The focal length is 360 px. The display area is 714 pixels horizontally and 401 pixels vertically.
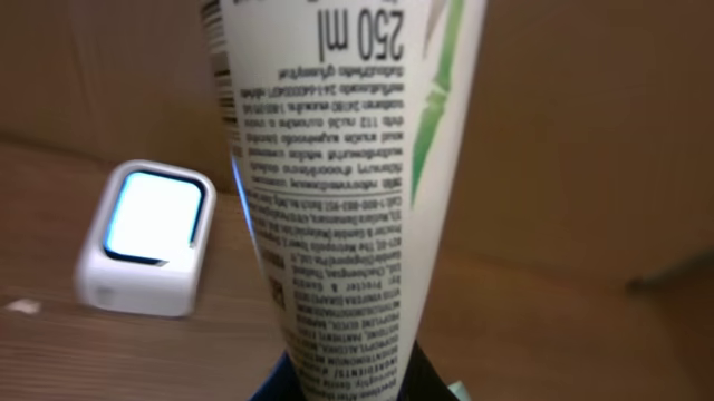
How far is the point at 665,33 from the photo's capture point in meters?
0.288

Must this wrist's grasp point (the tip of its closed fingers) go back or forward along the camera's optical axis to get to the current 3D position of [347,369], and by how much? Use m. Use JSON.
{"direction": "back", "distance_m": 0.038}

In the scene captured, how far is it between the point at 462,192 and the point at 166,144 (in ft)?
1.158

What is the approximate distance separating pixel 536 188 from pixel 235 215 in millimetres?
367

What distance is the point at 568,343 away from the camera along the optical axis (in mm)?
494

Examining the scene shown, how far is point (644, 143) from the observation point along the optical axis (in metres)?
0.376

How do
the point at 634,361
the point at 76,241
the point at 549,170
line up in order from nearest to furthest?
the point at 76,241, the point at 549,170, the point at 634,361

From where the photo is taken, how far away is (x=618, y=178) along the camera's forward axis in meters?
0.419

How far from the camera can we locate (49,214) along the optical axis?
1.216 feet

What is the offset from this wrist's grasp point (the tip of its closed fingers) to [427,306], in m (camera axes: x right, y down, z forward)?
(0.093, 0.101, 0.360)

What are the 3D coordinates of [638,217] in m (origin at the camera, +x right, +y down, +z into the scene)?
(0.375, 0.025, 0.471)

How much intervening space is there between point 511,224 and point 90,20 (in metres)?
0.510

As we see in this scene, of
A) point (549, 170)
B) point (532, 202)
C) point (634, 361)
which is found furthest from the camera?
point (634, 361)

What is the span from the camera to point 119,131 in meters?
0.402

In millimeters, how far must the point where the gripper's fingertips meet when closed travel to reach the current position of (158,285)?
279

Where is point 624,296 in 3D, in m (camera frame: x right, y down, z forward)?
(0.448, 0.163, 0.594)

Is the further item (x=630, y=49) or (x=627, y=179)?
(x=627, y=179)

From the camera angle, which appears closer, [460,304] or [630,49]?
[630,49]

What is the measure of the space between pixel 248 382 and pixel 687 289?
718 millimetres

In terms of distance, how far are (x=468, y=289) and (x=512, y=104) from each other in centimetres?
25.9

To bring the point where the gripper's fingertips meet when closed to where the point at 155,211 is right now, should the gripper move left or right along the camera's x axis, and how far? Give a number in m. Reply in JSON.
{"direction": "left", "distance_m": 0.179}

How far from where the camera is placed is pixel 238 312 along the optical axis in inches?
14.78

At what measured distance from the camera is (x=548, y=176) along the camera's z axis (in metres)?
0.419

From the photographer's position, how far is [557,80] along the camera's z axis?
12.88 inches

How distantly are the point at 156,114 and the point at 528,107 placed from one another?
1.251ft

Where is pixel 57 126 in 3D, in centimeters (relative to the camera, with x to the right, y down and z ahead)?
(-32.9, -8.1, 39.8)

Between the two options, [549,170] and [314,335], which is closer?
[314,335]
